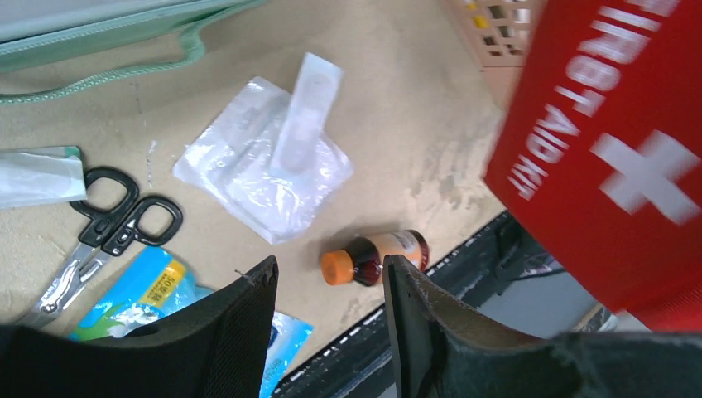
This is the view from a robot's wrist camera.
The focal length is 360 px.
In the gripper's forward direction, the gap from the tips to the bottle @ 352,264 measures 0.083m.
